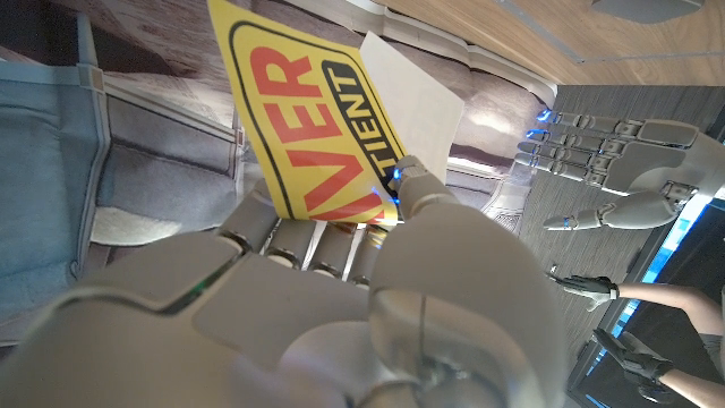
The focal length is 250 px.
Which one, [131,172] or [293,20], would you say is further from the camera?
[293,20]

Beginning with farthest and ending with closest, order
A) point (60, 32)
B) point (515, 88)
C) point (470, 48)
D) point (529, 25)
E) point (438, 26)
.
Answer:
point (515, 88), point (470, 48), point (438, 26), point (529, 25), point (60, 32)

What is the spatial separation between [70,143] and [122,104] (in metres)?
0.092

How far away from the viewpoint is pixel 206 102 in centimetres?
37.9

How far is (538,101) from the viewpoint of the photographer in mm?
715

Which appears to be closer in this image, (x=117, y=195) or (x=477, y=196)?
(x=117, y=195)

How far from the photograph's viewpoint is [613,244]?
1.572 m

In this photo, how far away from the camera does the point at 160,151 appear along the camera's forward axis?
1.191 feet

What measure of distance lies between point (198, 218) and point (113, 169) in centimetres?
12.2

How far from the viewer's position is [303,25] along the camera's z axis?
16.72 inches

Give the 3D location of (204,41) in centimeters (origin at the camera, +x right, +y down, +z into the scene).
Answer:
(-21.9, -22.4, 36.0)

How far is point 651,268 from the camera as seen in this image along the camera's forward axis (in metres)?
1.498

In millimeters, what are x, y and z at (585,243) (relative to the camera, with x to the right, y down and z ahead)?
(1481, 198, 1634)

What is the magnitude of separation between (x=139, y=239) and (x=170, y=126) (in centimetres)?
16.9

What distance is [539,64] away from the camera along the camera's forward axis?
60.7cm

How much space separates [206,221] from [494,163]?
731 millimetres

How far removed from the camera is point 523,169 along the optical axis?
818mm
